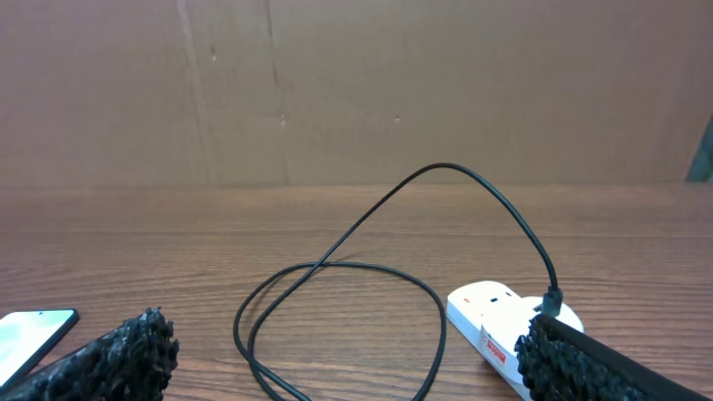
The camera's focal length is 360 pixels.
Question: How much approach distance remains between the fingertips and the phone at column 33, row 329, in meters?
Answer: 0.19 meters or so.

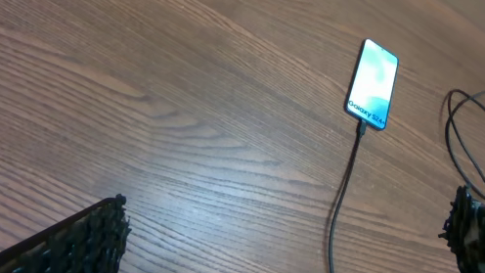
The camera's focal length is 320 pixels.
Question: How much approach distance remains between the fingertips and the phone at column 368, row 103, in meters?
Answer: 0.38 meters or so.

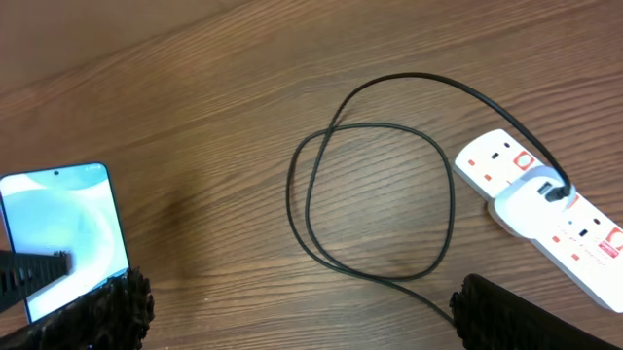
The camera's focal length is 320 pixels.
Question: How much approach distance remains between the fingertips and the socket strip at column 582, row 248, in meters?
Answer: 0.18 meters or so.

